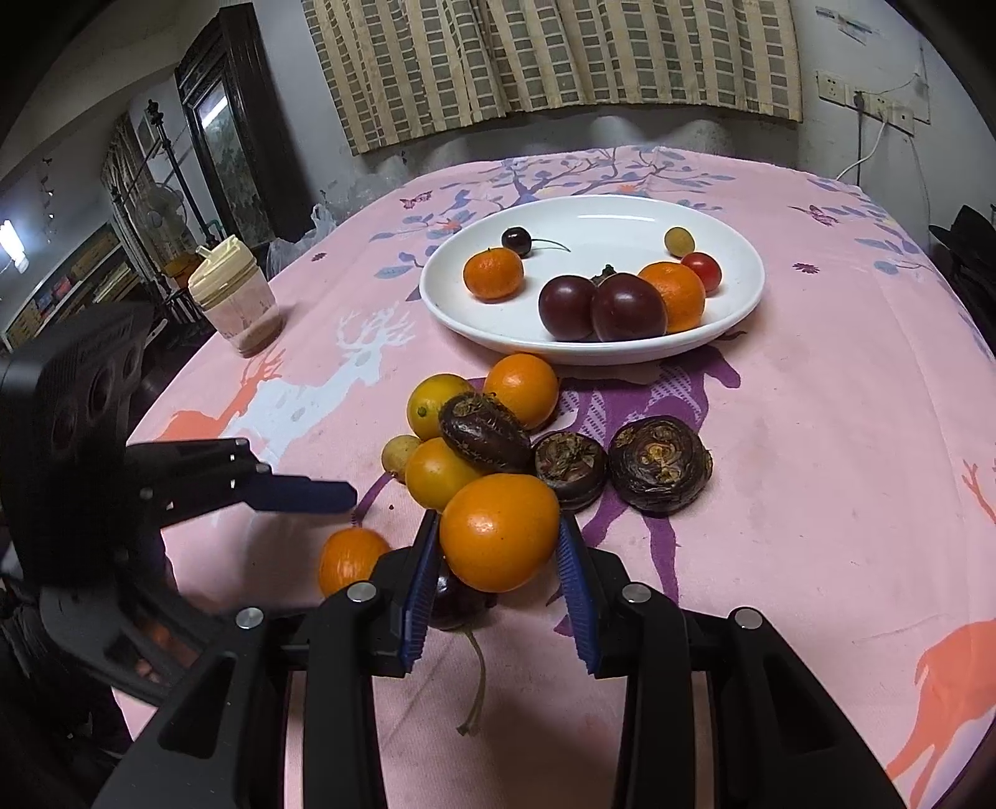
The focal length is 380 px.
[request] If a ripple spread out evenly in all directions from the camera, which object would it pass second, the orange at (x=499, y=526) or the dark cherry at (x=627, y=307)?
[reply] the dark cherry
[request] Pulled directly away from the camera, would the orange at (x=499, y=526) lead the way ahead of the dark cherry at (x=627, y=307)?
[reply] no
